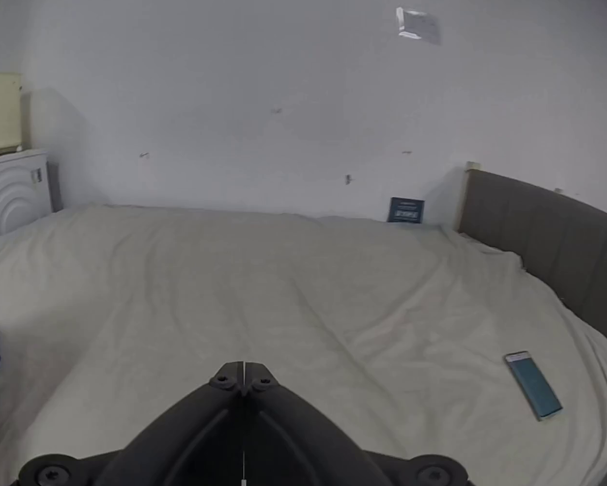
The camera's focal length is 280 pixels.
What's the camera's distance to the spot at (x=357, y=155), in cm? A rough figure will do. ~121 centimeters.
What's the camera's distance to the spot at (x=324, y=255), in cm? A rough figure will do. ~81 centimeters.
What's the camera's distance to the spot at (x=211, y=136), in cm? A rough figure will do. ~114 centimeters.
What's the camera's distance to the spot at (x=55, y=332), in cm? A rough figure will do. ~34 centimeters.
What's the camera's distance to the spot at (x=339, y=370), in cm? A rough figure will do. ~40 centimeters.
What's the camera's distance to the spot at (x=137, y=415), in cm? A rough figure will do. ~26 centimeters.
